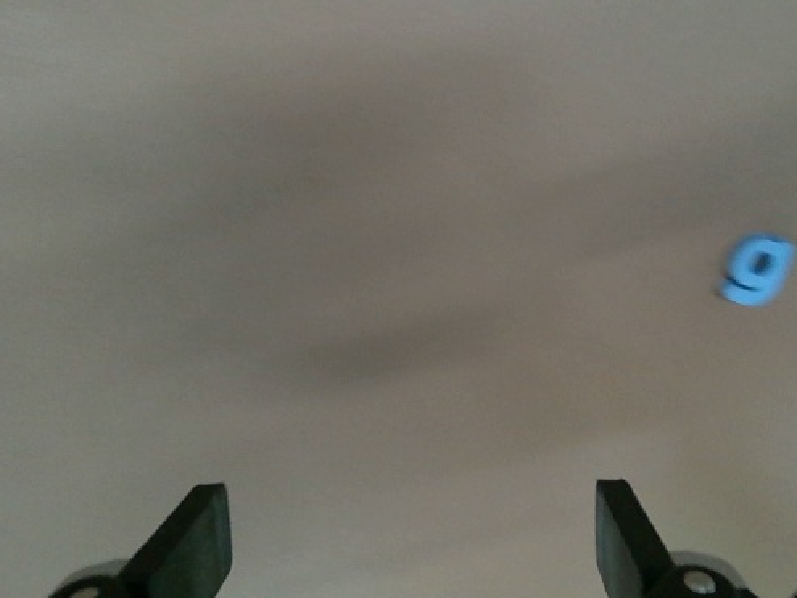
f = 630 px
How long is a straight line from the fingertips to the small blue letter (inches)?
Around 7.7 in to the small blue letter.
